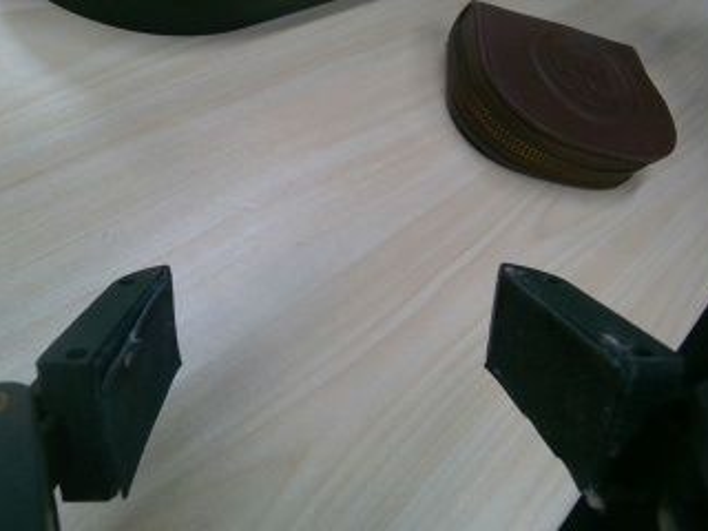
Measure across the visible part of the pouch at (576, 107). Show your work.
Real size ≈ 11.0 cm
Endpoints: (448, 73), (676, 135)
Apparent size = √((676 − 448)² + (135 − 73)²) = 236 px
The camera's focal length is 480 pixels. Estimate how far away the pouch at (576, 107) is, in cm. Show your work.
Distance from the camera = focal length × real size / apparent size = 480 × 11.0 / 236 = 22.4 cm
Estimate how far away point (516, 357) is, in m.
0.09
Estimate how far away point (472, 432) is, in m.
0.16
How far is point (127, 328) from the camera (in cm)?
7.6
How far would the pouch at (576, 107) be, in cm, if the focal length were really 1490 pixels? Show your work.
Distance from the camera = focal length × real size / apparent size = 1490 × 11.0 / 236 = 69.4 cm
